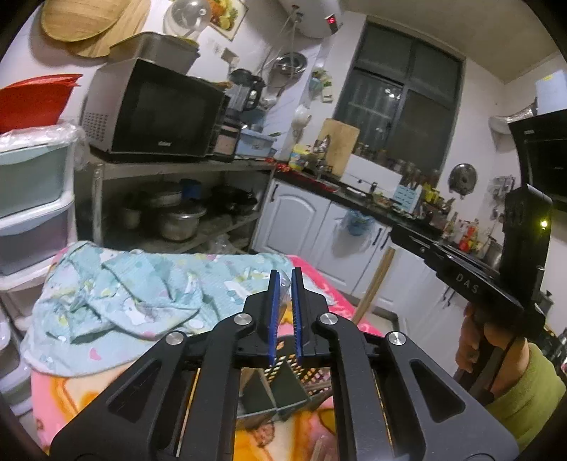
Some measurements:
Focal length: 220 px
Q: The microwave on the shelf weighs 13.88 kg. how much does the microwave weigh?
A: The microwave weighs 13.88 kg.
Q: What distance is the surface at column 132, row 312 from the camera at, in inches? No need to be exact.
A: That's 12 in.
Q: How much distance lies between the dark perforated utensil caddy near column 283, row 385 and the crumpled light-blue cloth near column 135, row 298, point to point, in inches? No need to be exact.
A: It's about 12 in.
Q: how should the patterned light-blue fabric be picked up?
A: pinch a raised fold and lift
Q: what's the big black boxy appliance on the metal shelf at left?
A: a microwave oven
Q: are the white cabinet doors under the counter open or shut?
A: shut
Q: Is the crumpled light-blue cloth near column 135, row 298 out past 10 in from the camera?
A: yes
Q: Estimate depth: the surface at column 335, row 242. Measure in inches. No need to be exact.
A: 57 in, roughly.
